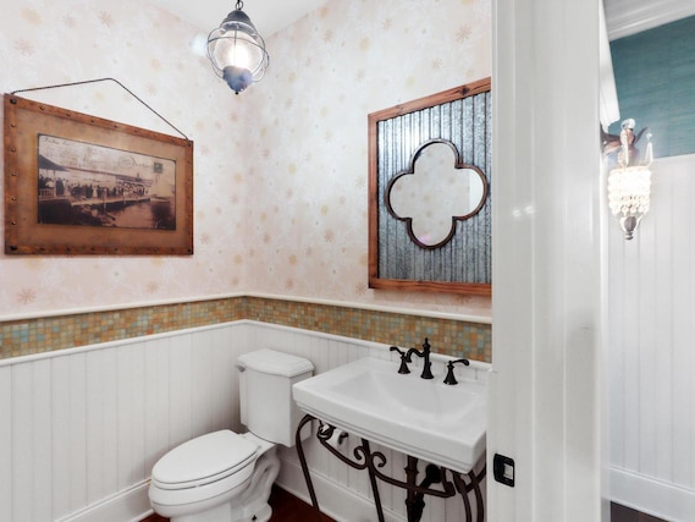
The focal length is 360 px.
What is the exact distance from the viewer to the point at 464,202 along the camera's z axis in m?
1.46

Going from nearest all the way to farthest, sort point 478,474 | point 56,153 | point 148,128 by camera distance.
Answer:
point 478,474 → point 56,153 → point 148,128

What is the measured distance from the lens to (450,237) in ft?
4.88

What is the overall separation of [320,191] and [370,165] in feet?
1.11

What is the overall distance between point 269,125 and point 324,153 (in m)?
0.51

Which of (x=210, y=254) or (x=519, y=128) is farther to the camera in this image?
(x=210, y=254)

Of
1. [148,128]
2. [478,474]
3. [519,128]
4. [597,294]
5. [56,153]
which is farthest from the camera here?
[148,128]

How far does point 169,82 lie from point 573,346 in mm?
2212

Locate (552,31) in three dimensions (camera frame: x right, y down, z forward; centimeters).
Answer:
(29, -32, 51)

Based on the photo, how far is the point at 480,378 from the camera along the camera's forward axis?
4.60 ft

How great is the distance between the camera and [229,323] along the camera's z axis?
7.27ft

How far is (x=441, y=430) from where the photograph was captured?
41.2 inches

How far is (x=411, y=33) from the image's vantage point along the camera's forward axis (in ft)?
5.18

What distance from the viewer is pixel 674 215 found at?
176 centimetres

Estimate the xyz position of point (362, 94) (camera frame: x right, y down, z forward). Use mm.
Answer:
(70, -803, 1756)

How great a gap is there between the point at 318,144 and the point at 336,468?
5.46 ft

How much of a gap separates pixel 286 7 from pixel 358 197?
1125 millimetres

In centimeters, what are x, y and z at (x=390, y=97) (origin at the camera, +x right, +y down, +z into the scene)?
(19, -75, 166)

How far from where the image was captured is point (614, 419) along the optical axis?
1.94m

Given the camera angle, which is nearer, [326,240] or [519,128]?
[519,128]

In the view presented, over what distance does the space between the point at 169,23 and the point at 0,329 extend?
1690 mm

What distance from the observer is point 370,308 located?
172cm

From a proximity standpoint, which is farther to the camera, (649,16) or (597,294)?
(649,16)
